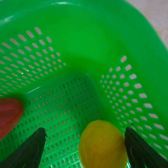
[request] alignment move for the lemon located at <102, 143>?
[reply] 1.9 centimetres to the right, 0.3 centimetres down.
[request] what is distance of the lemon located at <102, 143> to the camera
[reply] 8.9 centimetres.
